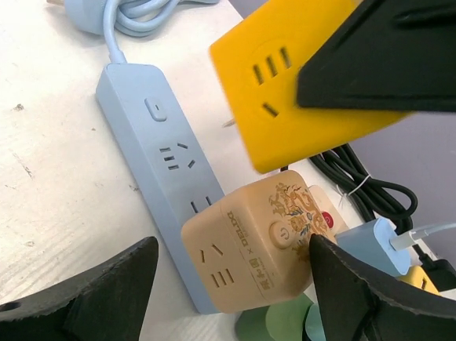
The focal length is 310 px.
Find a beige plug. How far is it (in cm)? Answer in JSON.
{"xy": [246, 243], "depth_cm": 12.9}
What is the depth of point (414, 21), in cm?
7.8
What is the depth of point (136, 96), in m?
0.20
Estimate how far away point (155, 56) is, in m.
0.26
